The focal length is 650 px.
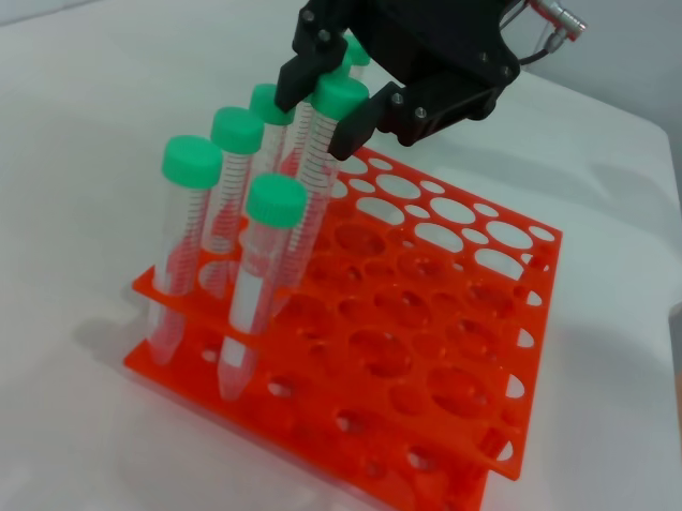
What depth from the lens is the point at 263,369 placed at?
1.005 ft

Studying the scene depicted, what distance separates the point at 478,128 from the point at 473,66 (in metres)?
0.41

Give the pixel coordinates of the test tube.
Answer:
(311, 180)

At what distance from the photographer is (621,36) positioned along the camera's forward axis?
82.0 centimetres

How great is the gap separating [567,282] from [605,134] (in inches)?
13.78

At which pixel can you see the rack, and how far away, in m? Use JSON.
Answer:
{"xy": [320, 421], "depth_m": 0.294}

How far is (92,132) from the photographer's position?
1.476 feet

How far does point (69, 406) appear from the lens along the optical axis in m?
0.28

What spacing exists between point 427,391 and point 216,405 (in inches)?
3.69

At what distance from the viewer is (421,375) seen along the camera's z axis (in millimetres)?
270

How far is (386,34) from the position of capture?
0.27 metres

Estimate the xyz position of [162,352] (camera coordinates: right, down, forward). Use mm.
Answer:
(-79, 43, 289)

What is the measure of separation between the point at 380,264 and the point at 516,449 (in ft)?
0.39

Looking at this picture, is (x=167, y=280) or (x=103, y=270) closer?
(x=167, y=280)

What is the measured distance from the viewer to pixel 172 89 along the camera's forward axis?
534mm

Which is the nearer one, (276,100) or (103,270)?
(276,100)

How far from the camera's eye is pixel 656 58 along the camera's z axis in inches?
32.28

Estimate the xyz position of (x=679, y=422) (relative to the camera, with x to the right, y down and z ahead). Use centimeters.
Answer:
(19.6, 9.7, 38.4)

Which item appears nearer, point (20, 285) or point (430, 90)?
point (430, 90)
